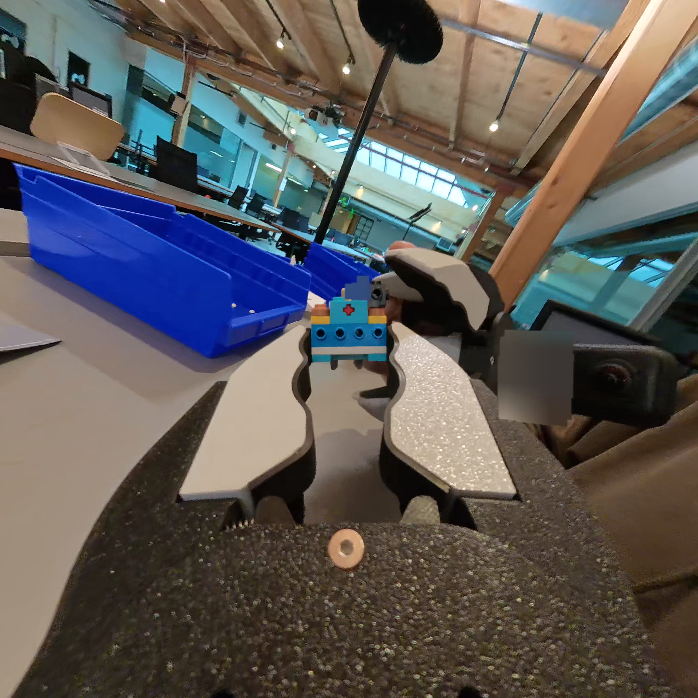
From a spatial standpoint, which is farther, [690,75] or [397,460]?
[690,75]

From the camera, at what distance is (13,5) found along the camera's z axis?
186.52 inches

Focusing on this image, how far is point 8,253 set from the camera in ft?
1.144

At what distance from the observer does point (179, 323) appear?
32.5 centimetres

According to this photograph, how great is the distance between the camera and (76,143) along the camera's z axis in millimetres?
1489

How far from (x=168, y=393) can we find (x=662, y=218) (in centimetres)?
428.7

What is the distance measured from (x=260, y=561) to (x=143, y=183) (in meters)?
2.607

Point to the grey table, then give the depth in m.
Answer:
(94, 396), 0.222 m

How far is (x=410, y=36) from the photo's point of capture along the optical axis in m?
1.304

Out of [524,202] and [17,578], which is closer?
[17,578]

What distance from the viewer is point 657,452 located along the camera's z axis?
0.251 m

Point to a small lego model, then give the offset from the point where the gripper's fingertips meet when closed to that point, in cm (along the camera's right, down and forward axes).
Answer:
(348, 332), offset (0.0, 0.2, -1.8)

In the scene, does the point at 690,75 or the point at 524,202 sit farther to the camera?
the point at 524,202

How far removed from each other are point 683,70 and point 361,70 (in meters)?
4.319

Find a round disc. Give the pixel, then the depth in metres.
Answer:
[402, 28], 1.279 metres

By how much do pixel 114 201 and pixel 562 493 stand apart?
57.9cm

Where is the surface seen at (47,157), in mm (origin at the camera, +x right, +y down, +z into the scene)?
(-1397, -885, 1356)

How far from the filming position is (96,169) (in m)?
1.561

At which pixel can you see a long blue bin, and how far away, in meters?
[151, 272], 0.311 meters

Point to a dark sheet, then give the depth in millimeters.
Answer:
(22, 340), 236 millimeters

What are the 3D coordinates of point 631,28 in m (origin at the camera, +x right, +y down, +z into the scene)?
(2.094, -2.377, 2.172)

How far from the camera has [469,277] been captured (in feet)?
0.528
